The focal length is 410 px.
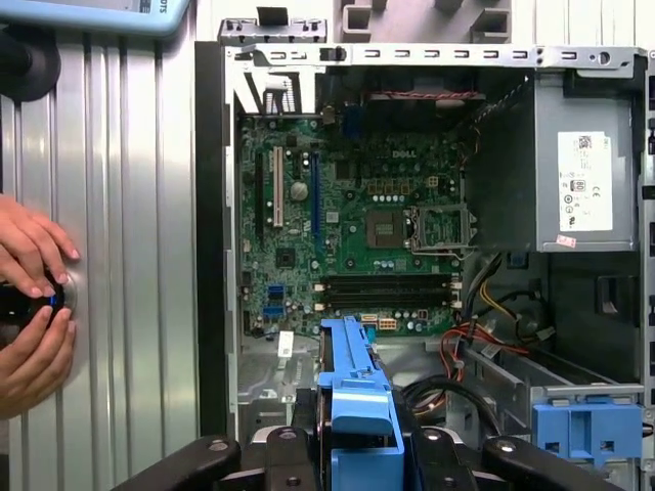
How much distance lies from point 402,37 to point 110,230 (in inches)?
15.85

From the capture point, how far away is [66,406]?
460 mm

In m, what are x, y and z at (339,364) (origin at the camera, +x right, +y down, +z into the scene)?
(0.005, 0.045, 0.158)

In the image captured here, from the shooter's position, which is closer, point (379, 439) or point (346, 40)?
point (379, 439)

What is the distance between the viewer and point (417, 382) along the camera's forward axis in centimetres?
42.6

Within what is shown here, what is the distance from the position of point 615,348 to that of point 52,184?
0.598 meters

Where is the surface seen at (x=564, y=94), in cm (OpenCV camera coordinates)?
(18.5, -12.2, 31.2)

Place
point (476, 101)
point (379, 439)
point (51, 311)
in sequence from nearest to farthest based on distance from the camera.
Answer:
point (379, 439), point (476, 101), point (51, 311)

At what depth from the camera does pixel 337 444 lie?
0.113 m

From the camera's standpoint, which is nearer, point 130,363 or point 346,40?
point 346,40

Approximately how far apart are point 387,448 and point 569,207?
0.280 metres

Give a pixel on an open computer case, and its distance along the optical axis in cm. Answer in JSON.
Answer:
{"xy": [212, 257], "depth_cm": 29.0}

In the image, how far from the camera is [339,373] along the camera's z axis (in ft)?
0.482

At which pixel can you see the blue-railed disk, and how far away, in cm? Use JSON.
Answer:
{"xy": [350, 373], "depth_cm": 14.6}

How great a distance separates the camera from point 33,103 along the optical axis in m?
0.453

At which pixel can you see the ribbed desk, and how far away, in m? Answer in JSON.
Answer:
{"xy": [134, 205], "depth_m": 0.460}

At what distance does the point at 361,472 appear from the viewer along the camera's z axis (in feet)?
0.358

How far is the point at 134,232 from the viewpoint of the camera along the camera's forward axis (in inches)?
18.12

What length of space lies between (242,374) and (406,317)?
0.615 feet

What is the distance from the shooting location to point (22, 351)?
40.6 cm
